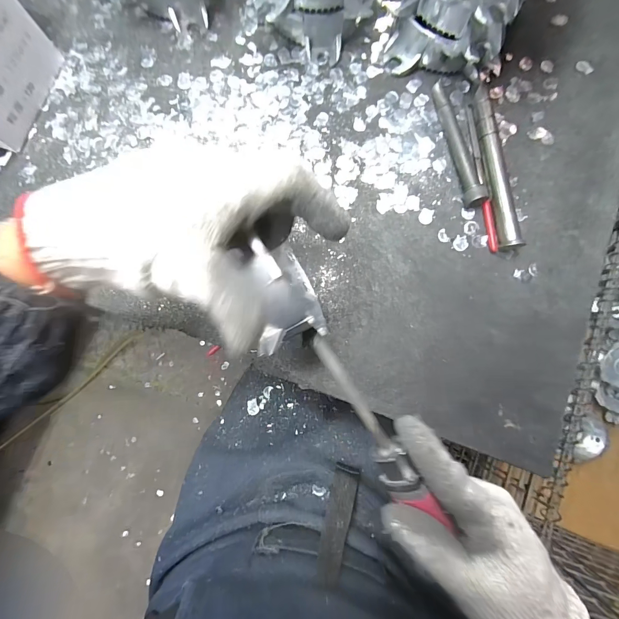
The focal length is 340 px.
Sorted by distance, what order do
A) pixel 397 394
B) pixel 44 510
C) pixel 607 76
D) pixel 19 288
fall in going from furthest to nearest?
pixel 44 510
pixel 607 76
pixel 397 394
pixel 19 288

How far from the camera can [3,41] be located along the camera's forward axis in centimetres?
33.6

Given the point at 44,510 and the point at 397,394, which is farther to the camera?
the point at 44,510

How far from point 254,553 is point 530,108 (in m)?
0.56

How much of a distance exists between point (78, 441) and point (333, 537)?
114.2cm

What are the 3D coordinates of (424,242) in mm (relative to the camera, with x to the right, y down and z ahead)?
(127, -74, 370)

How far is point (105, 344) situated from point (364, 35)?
113.2cm

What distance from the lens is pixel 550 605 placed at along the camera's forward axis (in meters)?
0.21

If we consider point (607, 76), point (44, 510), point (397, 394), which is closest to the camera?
point (397, 394)

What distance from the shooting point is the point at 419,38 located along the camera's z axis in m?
0.38

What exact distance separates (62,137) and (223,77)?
20.1cm

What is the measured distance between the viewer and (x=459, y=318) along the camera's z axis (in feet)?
1.17

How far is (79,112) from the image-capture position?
0.39 m

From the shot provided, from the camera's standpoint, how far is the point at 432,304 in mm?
358

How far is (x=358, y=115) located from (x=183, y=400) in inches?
40.11

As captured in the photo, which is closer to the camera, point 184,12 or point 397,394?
point 397,394

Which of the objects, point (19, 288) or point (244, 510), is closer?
point (19, 288)

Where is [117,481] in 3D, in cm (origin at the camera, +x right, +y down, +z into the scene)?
(-62.8, 55.9, 109.5)

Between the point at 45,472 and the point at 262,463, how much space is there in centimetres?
113.9

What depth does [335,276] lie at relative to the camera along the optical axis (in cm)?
36.3

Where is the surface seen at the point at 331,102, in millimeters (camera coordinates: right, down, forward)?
(26, -242, 394)

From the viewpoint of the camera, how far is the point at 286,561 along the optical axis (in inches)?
11.86

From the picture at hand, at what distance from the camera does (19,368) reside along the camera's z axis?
0.20m
